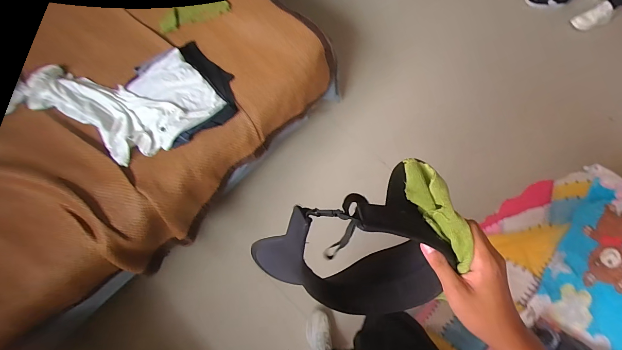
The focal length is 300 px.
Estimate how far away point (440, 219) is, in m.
0.327
